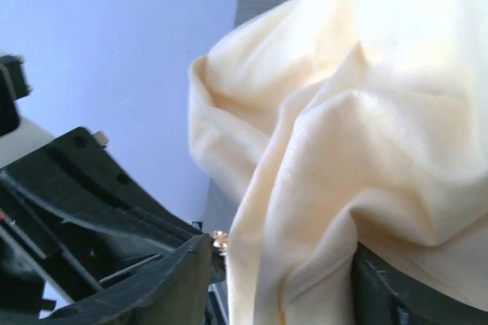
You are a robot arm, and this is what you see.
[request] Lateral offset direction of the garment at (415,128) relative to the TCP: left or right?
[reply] right
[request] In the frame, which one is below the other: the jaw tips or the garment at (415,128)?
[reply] the jaw tips
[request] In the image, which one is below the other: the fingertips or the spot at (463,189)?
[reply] the fingertips
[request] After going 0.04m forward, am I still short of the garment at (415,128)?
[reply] no
